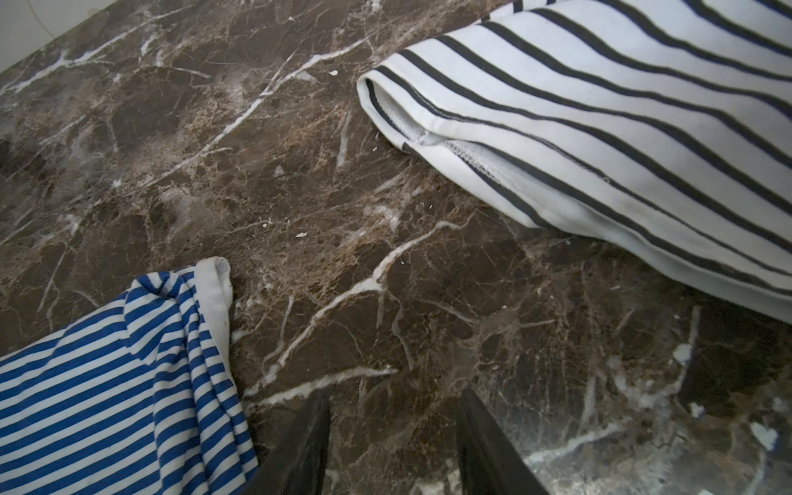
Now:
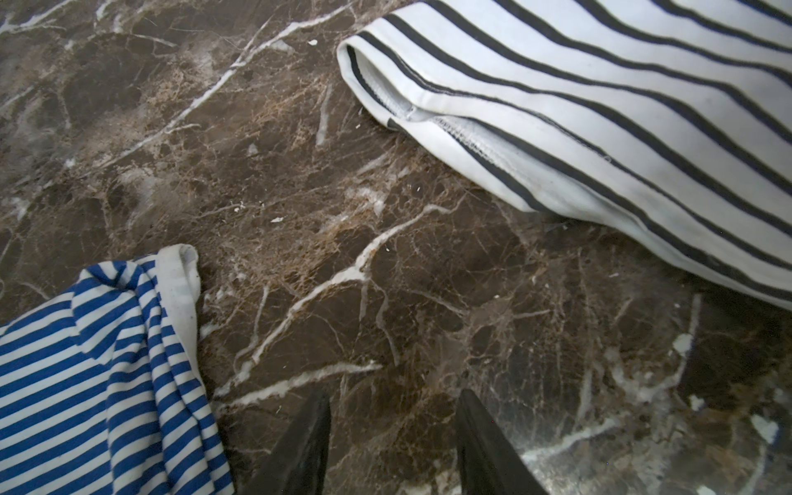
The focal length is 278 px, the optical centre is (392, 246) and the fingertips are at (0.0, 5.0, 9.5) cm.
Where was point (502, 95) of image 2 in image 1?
[508, 121]
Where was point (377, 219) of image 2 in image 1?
[392, 234]
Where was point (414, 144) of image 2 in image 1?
[427, 165]
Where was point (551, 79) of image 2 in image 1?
[554, 106]
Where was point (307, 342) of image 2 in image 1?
[329, 347]
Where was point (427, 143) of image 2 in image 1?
[439, 165]
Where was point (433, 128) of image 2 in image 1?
[444, 152]
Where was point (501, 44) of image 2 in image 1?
[507, 74]
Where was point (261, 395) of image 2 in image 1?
[287, 395]
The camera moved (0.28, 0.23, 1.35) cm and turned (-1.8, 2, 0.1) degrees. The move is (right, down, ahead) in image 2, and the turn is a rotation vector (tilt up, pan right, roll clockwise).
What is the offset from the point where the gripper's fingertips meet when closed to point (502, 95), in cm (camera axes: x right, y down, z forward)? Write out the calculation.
In image 1: (508, 121)
Lens distortion: small
Corrected for the turn = (508, 121) rotated by (1.8, -2, -0.1) degrees = (498, 112)
Shift in y = 112 - 95 = 17 px
Pixels from centre = 112 - 246 = -134 px
Depth = (focal length · move down - pixels from centre · move ahead) / shift = (278 · 0.23 - (-134) · 1.35) / 17 = (63.94 - (-180.9)) / 17 = 244.84 / 17 = 14.4 cm
Right of the camera ≈ 5.7 cm
Down from the camera ≈ -7.4 cm
Offset = (right, down, depth) - fingertips = (5.7, -7.4, 14.4) - (0.0, 5.0, 9.5) = (5.7, -12.4, 4.9) cm
If I closed now, would that point be between the fingertips? no
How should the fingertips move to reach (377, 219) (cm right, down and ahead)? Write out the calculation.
In image 1: (392, 234)
Lens distortion: small
Corrected for the turn = (392, 234) rotated by (1.8, -2, -0.1) degrees = (382, 225)
Shift in y = 225 - 219 = 6 px, too small to triangulate
Depth by eye ≈ 15.8 cm
Right of the camera = (x - centre x) · depth / focal length = (377 - 392) · 15.8 / 278 = -0.9 cm
Down from the camera = (y - centre y) · depth / focal length = (219 - 246) · 15.8 / 278 = -1.5 cm
Offset = (right, down, depth) - fingertips = (-0.9, -1.5, 15.8) - (0.0, 5.0, 9.5) = (-0.9, -6.5, 6.3) cm
If I closed now, would that point be between the fingertips? no
